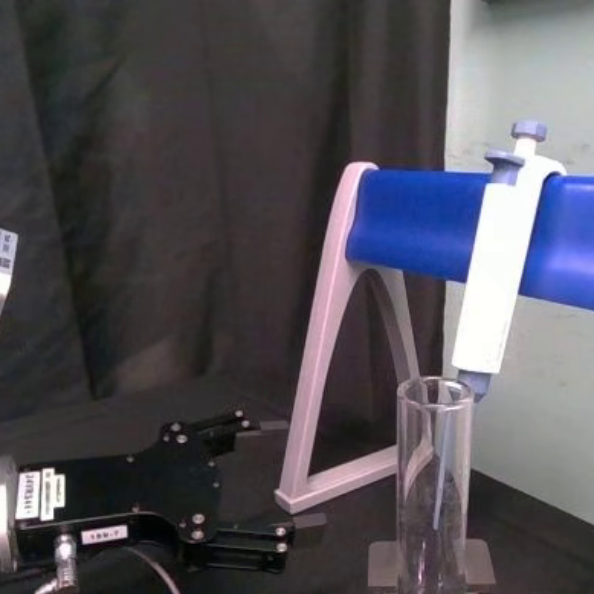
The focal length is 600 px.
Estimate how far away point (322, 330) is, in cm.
47.3
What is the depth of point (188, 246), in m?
0.731
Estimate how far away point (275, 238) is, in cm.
78.1
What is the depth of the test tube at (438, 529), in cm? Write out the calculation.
True size ≈ 1.6 cm
Edges: (397, 529), (464, 529)
Apparent size = 464 - 397 = 67 px
Depth = focal length * true size / apparent size = 600 * 1.6 / 67 = 14.3 cm
